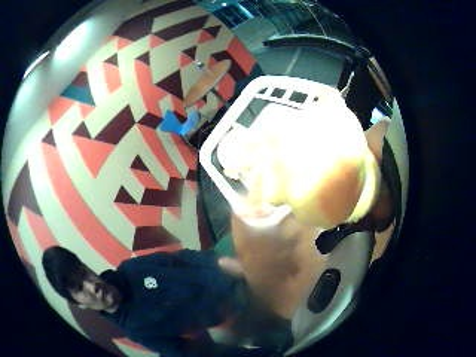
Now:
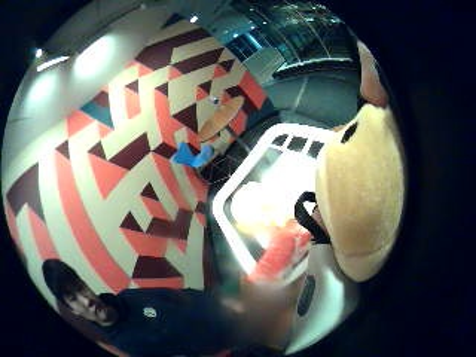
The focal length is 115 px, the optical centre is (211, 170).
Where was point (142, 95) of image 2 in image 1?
[121, 68]
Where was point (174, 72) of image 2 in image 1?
[156, 40]
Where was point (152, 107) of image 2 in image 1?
[133, 79]
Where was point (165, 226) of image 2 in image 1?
[158, 195]
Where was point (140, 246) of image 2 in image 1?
[136, 218]
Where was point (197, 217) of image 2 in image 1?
[188, 185]
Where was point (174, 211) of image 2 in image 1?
[166, 180]
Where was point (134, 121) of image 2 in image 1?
[116, 95]
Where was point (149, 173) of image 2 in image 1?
[136, 145]
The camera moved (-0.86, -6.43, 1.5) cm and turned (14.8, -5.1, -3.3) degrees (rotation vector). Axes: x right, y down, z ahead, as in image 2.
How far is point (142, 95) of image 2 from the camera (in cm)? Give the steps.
Match in image 1: (121, 68)
Lens distortion: too large to triangulate
Depth by eye ≈ 160.4 cm
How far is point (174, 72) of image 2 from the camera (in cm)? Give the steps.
Match in image 1: (156, 40)
Lens distortion: too large to triangulate
Depth by eye ≈ 164.5 cm
